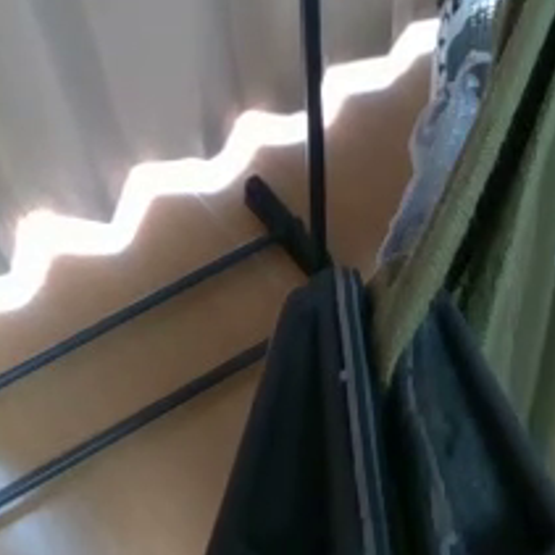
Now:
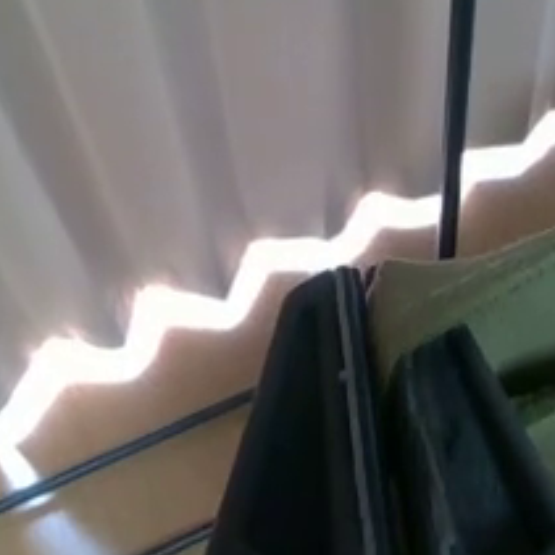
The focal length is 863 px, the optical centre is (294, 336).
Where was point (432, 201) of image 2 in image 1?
[302, 116]
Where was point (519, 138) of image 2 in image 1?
[384, 49]
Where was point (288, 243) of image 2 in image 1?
[169, 165]
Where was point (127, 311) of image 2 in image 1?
[10, 238]
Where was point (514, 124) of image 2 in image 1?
[379, 36]
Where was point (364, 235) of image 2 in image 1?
[243, 153]
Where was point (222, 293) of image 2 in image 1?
[106, 216]
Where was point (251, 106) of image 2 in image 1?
[114, 19]
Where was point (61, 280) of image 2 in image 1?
out of view
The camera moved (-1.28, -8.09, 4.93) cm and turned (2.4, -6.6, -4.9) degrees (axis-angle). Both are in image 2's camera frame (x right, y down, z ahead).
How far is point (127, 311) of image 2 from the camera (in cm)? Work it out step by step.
In image 1: (10, 238)
Lens distortion: small
With the camera's turn undone = (10, 238) rotated by (-2.4, 6.6, 4.9) degrees = (125, 258)
Parallax in y = 258 − 311 = -53 px
Pixels from centre = 258 − 336 = -78 px
Depth = (focal length × move down − pixels from centre × move ahead) / parallax = (863 × (-8.09) − (-78) × 4.93) / (-53) = (-6981.67 − (-384.54)) / (-53) = -6597.13 / (-53) = 124.5 cm
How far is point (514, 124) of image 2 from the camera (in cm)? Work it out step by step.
In image 1: (379, 36)
Lens distortion: small
With the camera's turn undone = (379, 36) rotated by (-2.4, 6.6, 4.9) degrees = (503, 83)
Parallax in y = 83 − 124 = -41 px
Pixels from centre = 83 − 336 = -253 px
Depth = (focal length × move down − pixels from centre × move ahead) / parallax = (863 × (-8.09) − (-253) × 4.93) / (-41) = (-6981.67 − (-1247.29)) / (-41) = -5734.38 / (-41) = 139.9 cm
